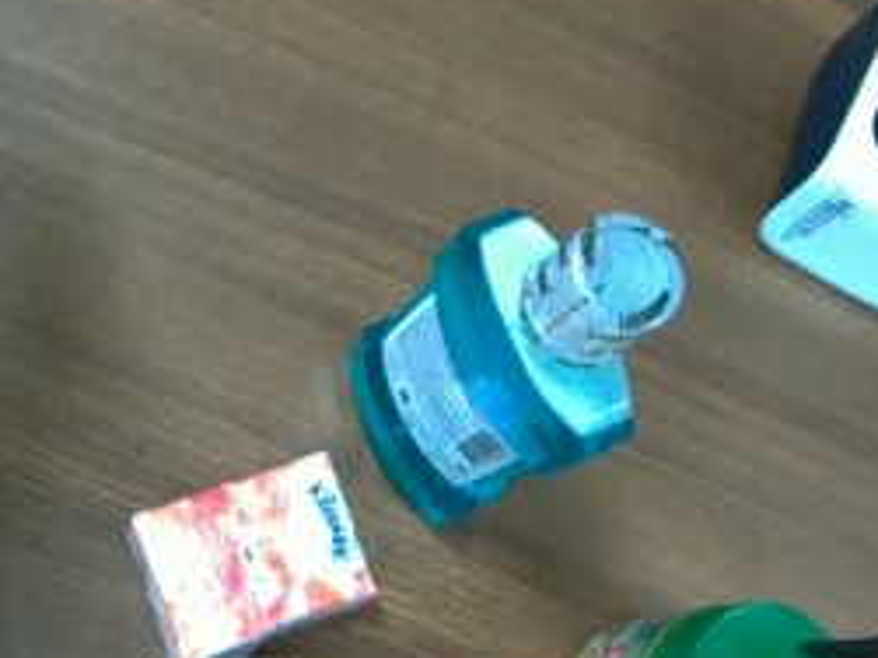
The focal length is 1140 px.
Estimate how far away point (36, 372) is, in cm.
41.0
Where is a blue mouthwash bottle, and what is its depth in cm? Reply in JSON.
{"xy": [491, 372], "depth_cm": 32.0}
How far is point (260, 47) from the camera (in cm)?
47.4
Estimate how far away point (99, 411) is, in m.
0.412
